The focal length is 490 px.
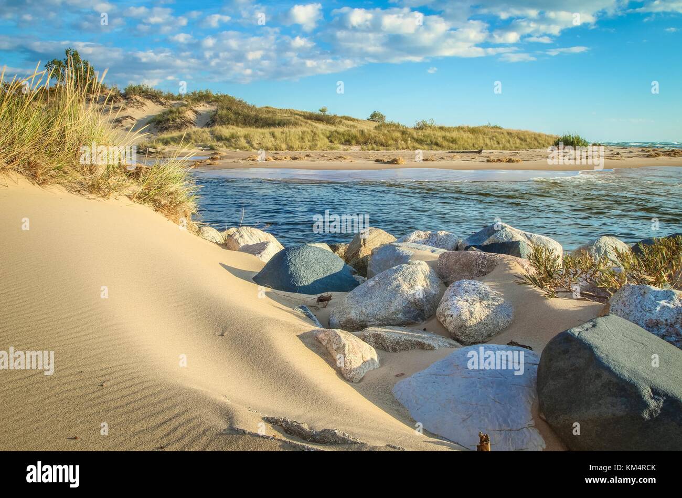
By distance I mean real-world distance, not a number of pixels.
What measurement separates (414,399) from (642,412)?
1.54 m

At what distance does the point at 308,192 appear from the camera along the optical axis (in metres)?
18.4

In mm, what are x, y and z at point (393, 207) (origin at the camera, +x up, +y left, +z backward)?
(1335, -1671, -15578)

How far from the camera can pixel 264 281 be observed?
7.02 meters

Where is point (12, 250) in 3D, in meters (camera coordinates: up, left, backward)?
(-0.01, 3.45, -5.12)

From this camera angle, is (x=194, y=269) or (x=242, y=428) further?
(x=194, y=269)

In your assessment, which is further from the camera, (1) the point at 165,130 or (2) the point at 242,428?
(1) the point at 165,130

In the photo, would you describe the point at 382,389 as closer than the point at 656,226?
Yes

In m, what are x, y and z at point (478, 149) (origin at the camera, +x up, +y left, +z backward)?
(6.78, -9.40, -33.22)

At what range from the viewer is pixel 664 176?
22609mm

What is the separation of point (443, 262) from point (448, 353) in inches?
95.6

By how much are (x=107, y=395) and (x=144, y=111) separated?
42.3 m

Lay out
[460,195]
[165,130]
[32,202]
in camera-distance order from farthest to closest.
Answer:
[165,130]
[460,195]
[32,202]

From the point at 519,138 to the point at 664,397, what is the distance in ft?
129

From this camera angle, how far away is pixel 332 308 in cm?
627

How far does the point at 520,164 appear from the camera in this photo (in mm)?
26328

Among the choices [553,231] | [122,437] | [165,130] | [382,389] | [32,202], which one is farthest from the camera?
[165,130]

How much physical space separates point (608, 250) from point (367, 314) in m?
4.08

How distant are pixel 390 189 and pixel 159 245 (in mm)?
13709

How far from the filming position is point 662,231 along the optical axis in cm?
1176

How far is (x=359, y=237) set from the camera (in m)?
9.29

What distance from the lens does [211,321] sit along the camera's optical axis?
15.7ft

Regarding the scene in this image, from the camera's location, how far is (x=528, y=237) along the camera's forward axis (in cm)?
835
